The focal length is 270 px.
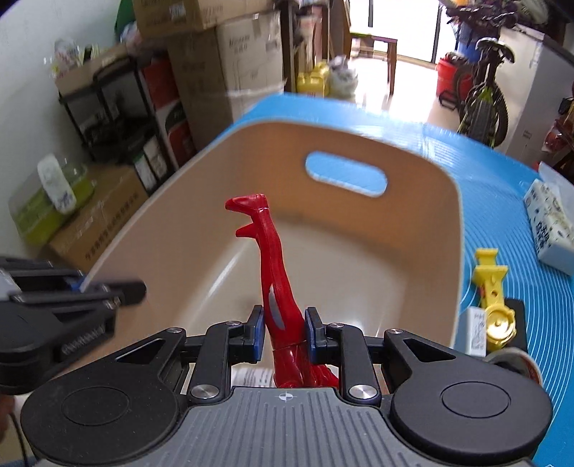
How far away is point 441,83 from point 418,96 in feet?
0.866

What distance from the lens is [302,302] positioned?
0.826 feet

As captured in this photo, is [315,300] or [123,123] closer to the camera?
[315,300]

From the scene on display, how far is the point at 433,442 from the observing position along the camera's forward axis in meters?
0.037

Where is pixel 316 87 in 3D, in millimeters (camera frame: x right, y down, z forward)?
(156, -858, 1201)

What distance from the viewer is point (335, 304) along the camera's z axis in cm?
24.8

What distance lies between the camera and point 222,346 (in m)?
0.079

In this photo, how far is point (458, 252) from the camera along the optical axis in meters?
0.138

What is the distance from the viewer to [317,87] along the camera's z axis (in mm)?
1202

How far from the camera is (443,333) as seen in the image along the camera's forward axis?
0.395ft

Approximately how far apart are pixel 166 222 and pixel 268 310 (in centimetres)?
11.9

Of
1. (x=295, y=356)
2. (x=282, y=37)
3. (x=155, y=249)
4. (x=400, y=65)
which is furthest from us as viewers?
(x=400, y=65)

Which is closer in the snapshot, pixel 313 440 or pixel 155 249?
pixel 313 440

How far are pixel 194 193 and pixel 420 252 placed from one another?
208mm

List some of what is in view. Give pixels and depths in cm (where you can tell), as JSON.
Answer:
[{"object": "tissue pack", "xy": [548, 226]}, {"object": "yellow toy", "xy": [493, 297], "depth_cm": 21.2}]

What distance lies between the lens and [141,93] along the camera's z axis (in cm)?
74.2

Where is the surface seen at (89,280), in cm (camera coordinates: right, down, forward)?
(-12.6, 1.8, 13.8)

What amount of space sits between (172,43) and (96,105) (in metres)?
0.455
